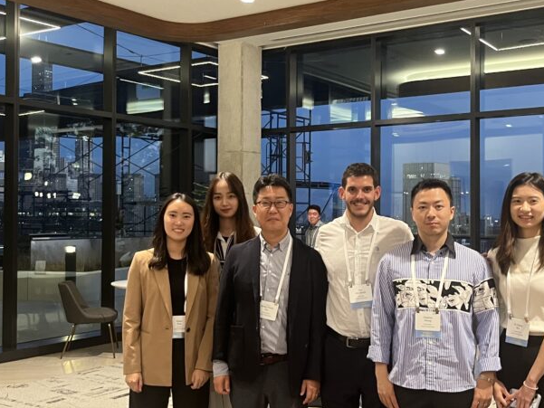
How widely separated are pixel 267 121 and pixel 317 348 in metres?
6.70

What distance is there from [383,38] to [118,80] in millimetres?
3358

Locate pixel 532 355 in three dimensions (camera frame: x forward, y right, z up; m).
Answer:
(2.73, 1.06, -0.62)

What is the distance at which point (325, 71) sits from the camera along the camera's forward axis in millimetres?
9109

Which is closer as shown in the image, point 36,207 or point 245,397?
point 245,397

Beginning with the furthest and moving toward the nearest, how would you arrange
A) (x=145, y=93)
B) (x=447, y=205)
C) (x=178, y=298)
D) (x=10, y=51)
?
(x=145, y=93) → (x=10, y=51) → (x=178, y=298) → (x=447, y=205)

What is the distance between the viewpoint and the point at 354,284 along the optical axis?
3.07 metres

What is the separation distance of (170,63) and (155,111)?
28.7 inches

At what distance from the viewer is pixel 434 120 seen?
819 centimetres

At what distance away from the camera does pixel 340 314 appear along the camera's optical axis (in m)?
3.08

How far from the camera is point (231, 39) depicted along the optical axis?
8.62 meters

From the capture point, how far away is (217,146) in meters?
9.31

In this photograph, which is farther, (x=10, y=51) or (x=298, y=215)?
(x=298, y=215)

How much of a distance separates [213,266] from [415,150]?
17.8 ft

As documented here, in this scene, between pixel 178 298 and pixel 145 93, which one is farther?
pixel 145 93

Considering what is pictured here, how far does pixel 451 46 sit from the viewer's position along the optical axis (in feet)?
26.7

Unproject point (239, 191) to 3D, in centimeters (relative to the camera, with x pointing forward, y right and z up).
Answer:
(379, -18, 7)

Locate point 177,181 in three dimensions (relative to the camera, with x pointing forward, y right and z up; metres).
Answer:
(9.33, -1.28, 0.31)

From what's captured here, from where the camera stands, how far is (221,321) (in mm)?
3192

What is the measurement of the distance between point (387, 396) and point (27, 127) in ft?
19.7

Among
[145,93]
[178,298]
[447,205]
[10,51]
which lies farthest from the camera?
[145,93]

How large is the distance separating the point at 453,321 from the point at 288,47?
7.12 metres

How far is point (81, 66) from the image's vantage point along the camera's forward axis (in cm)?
815
